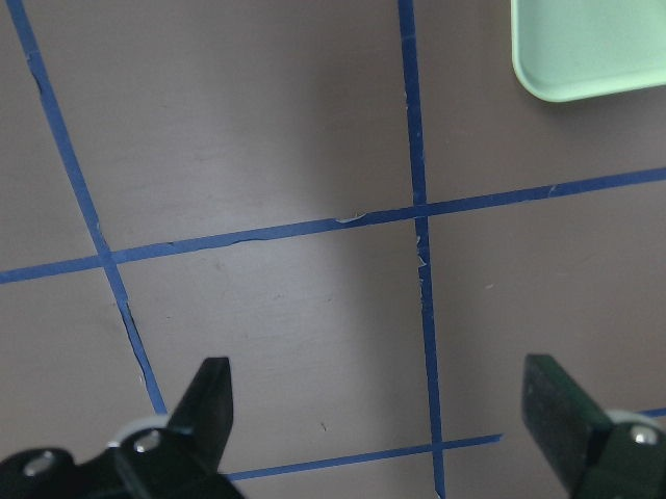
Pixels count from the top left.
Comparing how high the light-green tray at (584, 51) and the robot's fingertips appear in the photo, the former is higher.
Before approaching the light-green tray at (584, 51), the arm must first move 15 cm right and 13 cm up.
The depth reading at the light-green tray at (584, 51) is 33 cm.
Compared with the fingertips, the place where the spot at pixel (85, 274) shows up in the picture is higher.
